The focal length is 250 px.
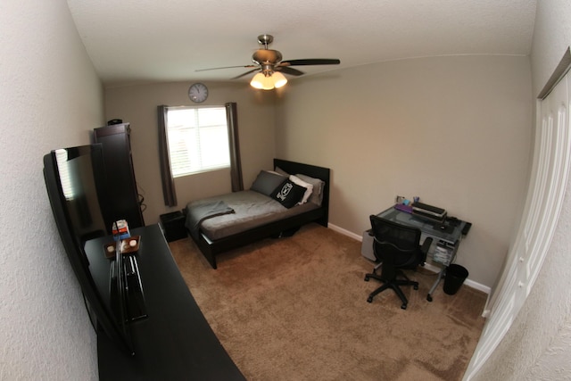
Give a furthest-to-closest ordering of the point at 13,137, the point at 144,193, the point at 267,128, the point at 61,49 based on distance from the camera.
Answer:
the point at 267,128, the point at 144,193, the point at 61,49, the point at 13,137

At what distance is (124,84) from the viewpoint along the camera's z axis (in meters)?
3.46

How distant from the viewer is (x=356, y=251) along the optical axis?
3557 mm

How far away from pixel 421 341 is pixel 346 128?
8.99ft

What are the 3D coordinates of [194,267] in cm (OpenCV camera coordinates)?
(-122, 102, 328)

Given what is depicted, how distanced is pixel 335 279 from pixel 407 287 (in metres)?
0.81

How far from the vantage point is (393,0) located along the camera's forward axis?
1320mm

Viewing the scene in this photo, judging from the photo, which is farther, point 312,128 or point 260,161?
point 260,161

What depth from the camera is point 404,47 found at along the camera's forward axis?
2305mm

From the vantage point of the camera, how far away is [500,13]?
4.59 feet

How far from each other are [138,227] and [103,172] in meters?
1.17

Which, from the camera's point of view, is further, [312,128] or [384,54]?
[312,128]

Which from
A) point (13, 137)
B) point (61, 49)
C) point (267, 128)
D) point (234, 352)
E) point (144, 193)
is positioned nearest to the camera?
point (13, 137)

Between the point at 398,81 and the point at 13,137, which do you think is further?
the point at 398,81

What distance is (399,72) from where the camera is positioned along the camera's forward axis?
116 inches

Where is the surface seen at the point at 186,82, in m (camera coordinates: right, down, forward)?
(-1.61, -1.76, 4.01)

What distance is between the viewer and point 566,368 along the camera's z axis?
0.61 metres

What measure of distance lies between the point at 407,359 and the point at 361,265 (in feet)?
4.15

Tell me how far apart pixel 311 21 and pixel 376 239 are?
2.00 metres

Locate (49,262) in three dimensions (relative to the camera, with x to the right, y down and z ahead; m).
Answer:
(-0.71, 0.22, 0.74)

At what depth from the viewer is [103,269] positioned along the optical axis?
1490 millimetres

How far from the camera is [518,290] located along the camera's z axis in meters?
1.40

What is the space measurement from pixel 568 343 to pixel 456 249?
7.92ft
